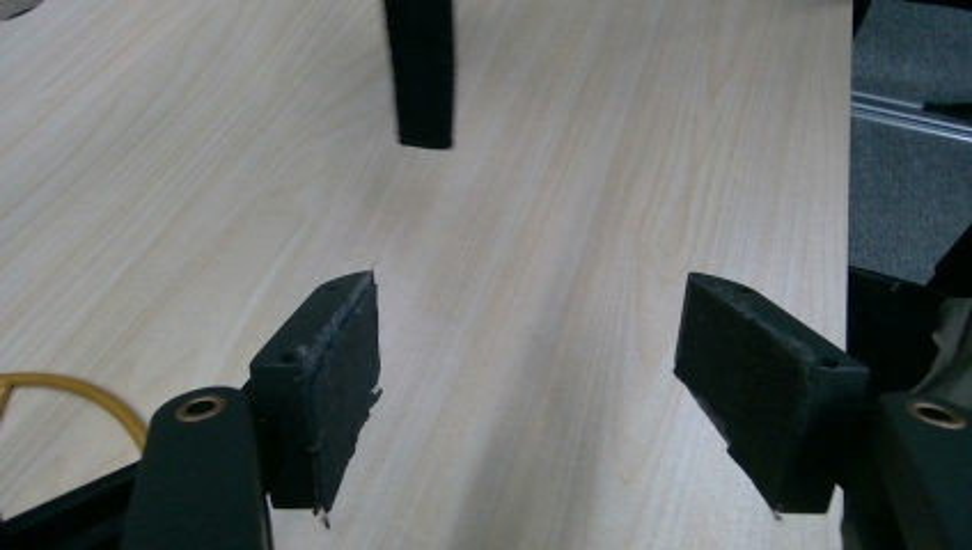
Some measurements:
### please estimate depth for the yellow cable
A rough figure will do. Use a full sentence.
In this image, the depth of the yellow cable is roughly 19 cm.

